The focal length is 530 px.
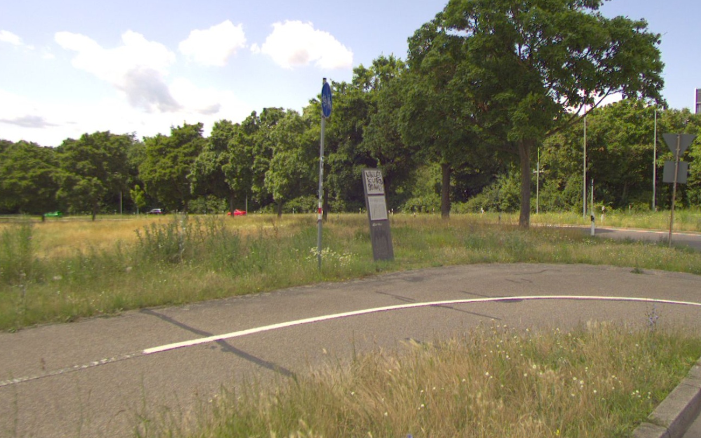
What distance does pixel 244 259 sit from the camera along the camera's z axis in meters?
10.3

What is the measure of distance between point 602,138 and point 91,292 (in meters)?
40.4

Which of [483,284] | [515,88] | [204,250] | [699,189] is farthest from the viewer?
[699,189]

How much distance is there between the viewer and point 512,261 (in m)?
12.0

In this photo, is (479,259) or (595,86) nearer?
(479,259)

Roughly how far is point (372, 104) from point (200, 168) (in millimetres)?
38695

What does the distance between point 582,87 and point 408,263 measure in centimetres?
1492

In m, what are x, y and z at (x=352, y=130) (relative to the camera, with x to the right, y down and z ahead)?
(0.19, -6.46, 40.11)

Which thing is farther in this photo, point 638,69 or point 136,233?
point 638,69

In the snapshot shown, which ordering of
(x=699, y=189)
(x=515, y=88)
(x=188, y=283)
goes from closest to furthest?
1. (x=188, y=283)
2. (x=515, y=88)
3. (x=699, y=189)

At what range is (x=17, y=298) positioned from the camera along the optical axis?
6.63 metres

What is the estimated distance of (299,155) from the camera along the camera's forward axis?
42093mm

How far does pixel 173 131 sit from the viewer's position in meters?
78.9

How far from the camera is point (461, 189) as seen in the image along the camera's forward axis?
7228 centimetres

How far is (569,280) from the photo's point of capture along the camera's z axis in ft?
31.3

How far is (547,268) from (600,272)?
101 cm

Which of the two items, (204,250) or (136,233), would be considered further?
(204,250)

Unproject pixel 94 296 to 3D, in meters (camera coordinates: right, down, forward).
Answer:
(-3.10, 0.90, 6.68)

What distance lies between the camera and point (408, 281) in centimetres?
896

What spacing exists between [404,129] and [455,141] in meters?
2.96

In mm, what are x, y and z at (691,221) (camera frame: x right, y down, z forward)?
(19067, 146, 29187)

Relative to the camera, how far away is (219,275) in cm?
838

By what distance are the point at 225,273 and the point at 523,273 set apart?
555 cm
